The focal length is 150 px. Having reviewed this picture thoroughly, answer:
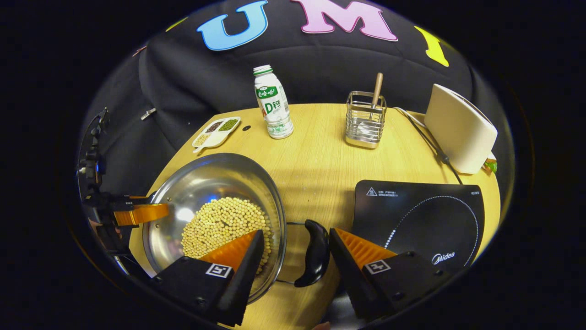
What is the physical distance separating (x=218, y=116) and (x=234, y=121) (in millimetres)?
218

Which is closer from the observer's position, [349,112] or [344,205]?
[344,205]

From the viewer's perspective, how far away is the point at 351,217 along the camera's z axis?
0.650 ft

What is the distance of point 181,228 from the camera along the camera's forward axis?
0.657 feet

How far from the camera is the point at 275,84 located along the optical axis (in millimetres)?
255

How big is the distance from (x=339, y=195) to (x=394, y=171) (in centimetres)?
12.6

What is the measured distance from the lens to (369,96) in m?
0.49

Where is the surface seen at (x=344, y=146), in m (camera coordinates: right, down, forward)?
(0.110, -0.053, 0.303)

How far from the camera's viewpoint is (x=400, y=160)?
246 mm

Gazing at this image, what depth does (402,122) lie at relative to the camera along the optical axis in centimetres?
33.4

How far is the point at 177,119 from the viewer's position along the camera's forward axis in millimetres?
579

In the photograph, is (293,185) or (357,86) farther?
(357,86)

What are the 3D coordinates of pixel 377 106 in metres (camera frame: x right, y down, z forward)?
(0.195, -0.162, 0.271)

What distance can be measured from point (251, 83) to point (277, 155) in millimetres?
473

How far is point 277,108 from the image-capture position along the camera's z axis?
0.29 metres

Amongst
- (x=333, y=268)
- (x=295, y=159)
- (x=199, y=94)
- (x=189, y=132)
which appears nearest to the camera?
(x=333, y=268)

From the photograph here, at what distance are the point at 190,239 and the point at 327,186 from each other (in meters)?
0.28

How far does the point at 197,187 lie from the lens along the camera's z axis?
0.23 metres

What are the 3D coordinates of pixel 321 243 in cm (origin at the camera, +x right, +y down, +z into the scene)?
(2.6, 8.0, 12.1)

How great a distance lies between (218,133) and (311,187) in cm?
35.4

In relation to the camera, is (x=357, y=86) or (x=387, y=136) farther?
(x=357, y=86)

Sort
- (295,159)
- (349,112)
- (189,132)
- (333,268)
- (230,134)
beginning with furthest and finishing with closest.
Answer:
(189,132)
(230,134)
(295,159)
(349,112)
(333,268)

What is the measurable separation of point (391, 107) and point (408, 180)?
0.48 m
